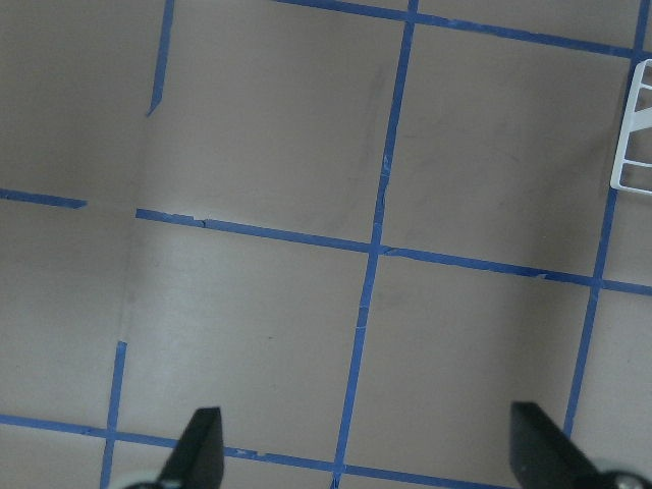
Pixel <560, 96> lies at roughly 48.7 centimeters from the camera.
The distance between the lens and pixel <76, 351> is 49.9 centimeters.
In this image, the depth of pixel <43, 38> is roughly 47.8 centimeters.
